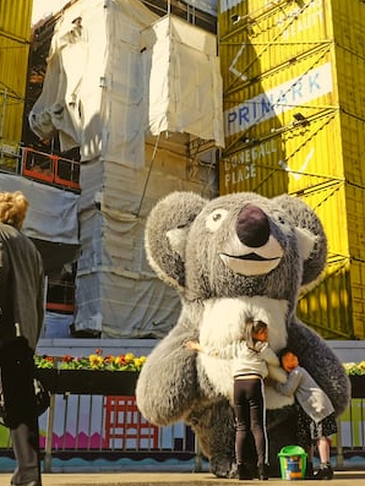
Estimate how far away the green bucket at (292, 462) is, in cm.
507.0
